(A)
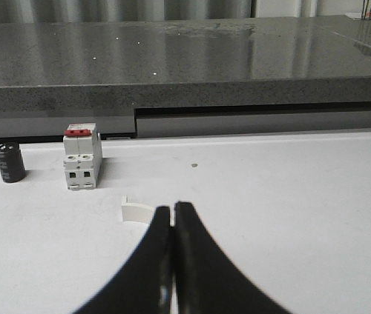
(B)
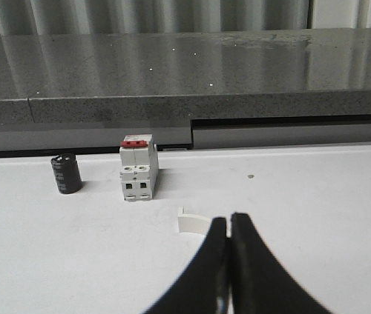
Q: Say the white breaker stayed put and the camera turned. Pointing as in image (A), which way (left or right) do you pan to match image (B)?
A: Left.
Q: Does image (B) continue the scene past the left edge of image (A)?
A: Yes.
